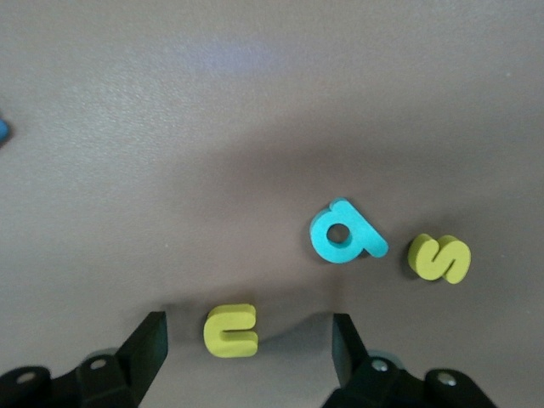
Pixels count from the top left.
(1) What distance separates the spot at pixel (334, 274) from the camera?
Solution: 15.2 centimeters.
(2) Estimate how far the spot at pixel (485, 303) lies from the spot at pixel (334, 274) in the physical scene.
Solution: 7.5 centimeters.
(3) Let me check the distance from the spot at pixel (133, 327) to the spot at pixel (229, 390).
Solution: 5.7 centimeters.
